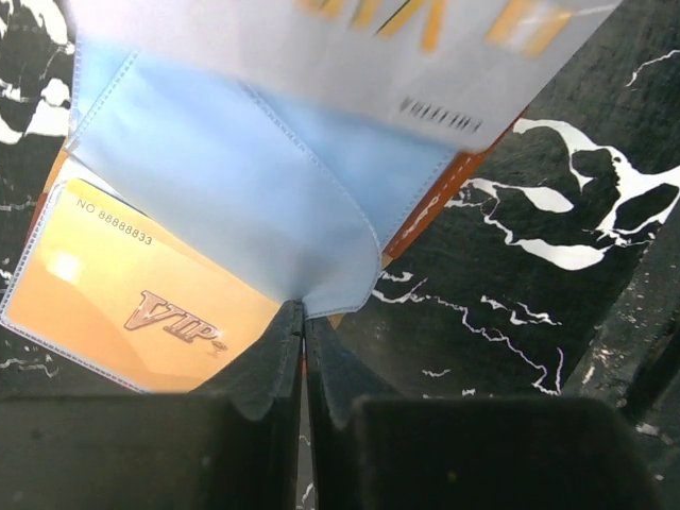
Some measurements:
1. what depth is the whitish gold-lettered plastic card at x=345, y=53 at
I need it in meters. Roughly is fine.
Roughly 0.08 m.
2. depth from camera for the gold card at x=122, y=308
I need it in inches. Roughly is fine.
Roughly 6 in.
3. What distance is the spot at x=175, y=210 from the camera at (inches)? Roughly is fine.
Roughly 5 in.
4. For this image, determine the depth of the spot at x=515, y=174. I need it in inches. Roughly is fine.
Roughly 5 in.
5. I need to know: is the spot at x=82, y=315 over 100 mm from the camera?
Yes.
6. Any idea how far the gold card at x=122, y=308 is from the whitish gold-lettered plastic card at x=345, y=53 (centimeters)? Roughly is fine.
Roughly 11 cm.
